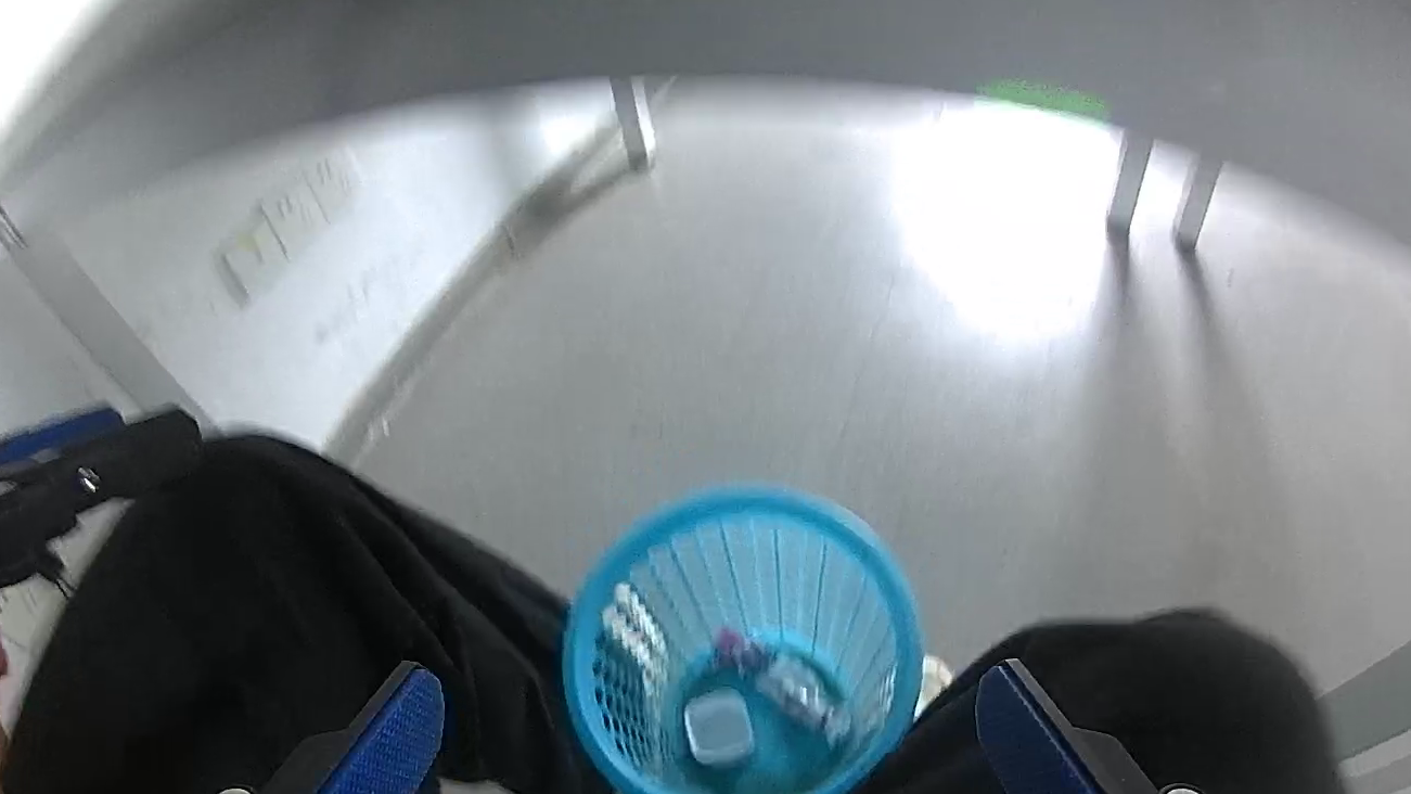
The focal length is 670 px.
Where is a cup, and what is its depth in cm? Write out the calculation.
Position in the image: (717, 729)
Opposite edges: (686, 736), (751, 723)
Apparent size = √((751 - 686)² + (736 - 723)²) = 66 px
Physical size ≈ 6.5 cm
Distance = focal length × physical size / apparent size = 670 × 6.5 / 66 = 66.0 cm
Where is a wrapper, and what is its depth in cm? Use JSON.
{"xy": [802, 683], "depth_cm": 65.3}
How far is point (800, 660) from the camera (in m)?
0.670
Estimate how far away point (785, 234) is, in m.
1.138
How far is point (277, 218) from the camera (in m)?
0.731
